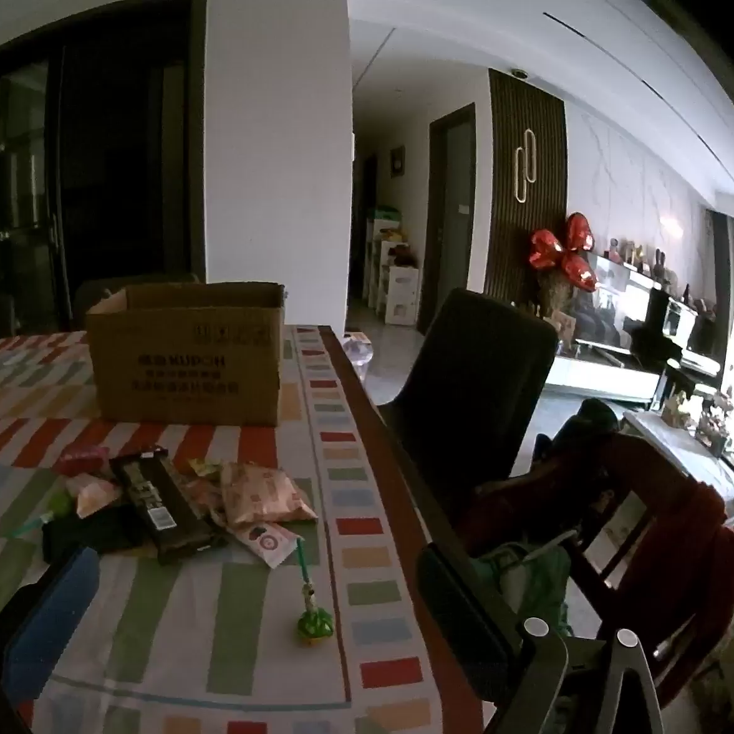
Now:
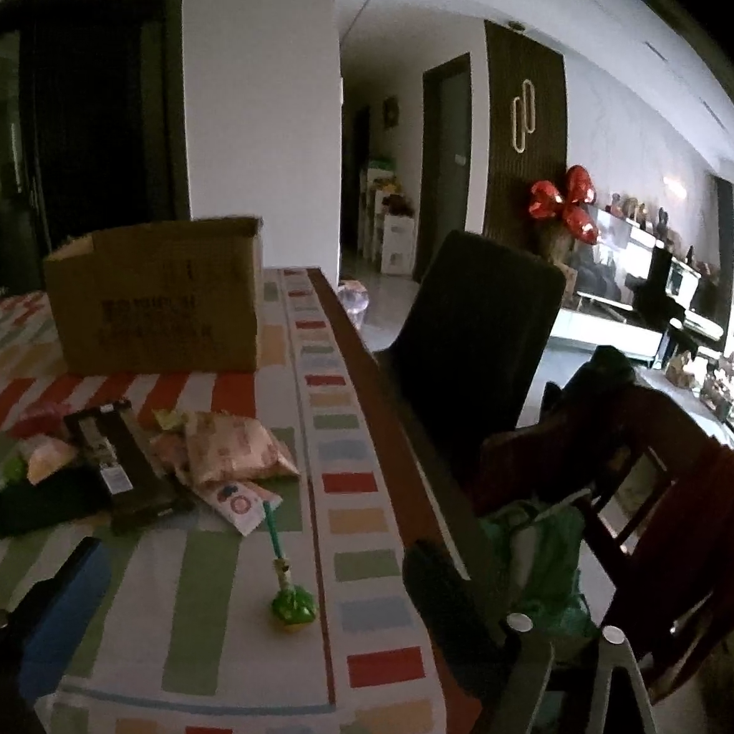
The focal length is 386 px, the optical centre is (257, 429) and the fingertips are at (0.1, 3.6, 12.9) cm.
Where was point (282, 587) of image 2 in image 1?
[308, 608]
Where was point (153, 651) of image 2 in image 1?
[197, 660]
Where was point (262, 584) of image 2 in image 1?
[288, 606]
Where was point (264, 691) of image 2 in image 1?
[292, 691]
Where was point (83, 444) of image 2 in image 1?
[128, 486]
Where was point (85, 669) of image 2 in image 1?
[136, 676]
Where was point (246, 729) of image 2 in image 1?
[277, 723]
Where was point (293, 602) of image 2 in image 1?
[316, 620]
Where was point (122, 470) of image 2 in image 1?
[166, 510]
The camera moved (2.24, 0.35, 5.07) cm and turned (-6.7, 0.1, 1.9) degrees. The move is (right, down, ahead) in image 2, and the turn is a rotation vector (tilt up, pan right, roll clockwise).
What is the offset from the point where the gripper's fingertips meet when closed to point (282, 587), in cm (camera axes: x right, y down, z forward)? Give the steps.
Match in image 1: (308, 608)
Lens distortion: too large to triangulate
Depth by eye: about 19.2 cm
Right of the camera: about 1.3 cm
Down from the camera: about 8.4 cm
From the fingertips = (right, down, depth) - fingertips = (1.3, 8.4, 19.2) - (0.1, 3.6, 12.9) = (1.2, 4.8, 6.3) cm
Is that point where the fingertips would close? no
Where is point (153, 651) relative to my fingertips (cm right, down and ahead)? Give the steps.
Match in image 1: (197, 660)
Lens distortion: too large to triangulate
Depth by eye: about 18.1 cm
Right of the camera: about -5.7 cm
Down from the camera: about 12.2 cm
From the fingertips = (right, down, depth) - fingertips = (-5.7, 12.2, 18.1) - (0.1, 3.6, 12.9) = (-5.8, 8.6, 5.2) cm
Is that point where the fingertips would close? no
